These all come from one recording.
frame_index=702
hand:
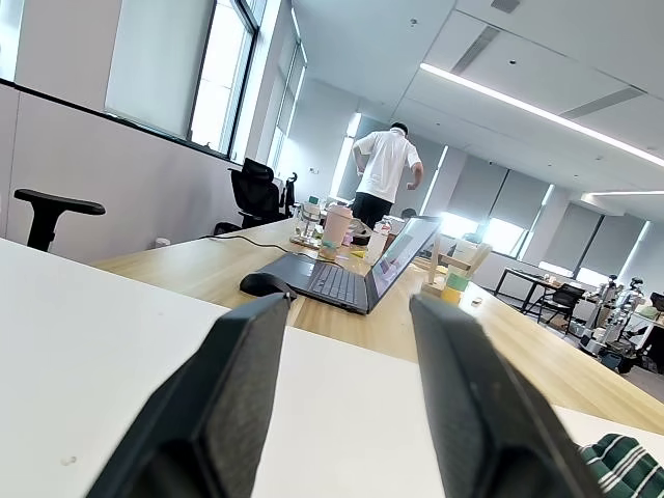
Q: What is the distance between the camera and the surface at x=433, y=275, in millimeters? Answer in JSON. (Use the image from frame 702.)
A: {"value_mm": 1000}
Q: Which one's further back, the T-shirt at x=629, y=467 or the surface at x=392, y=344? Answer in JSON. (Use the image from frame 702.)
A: {"value": "surface at x=392, y=344"}
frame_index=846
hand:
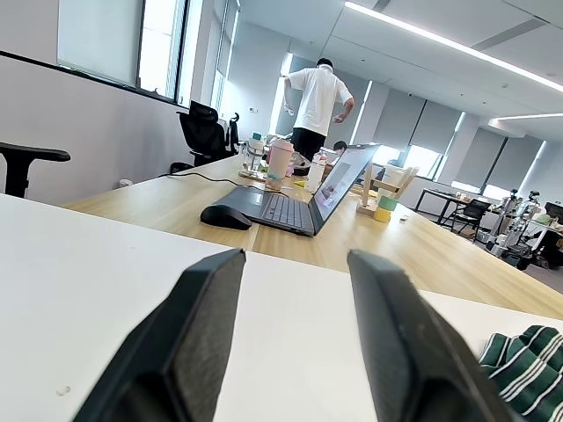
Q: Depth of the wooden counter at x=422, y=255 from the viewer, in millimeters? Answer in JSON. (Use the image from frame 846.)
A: {"value_mm": 642}
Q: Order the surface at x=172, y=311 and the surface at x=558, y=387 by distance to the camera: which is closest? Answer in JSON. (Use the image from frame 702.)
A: {"value": "surface at x=172, y=311"}
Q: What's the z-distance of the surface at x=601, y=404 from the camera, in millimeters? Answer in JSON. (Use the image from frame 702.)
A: {"value_mm": 534}
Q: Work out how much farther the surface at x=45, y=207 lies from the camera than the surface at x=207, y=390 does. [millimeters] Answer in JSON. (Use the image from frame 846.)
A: {"value_mm": 285}
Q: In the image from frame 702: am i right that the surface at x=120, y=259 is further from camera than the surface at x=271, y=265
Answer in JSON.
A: {"value": false}
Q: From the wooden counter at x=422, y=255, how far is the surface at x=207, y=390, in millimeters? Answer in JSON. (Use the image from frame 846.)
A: {"value_mm": 671}
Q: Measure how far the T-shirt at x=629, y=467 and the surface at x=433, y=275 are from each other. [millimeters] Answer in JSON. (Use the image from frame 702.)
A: {"value_mm": 747}
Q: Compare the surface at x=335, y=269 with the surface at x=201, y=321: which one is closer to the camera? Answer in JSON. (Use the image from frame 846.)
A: {"value": "surface at x=201, y=321"}
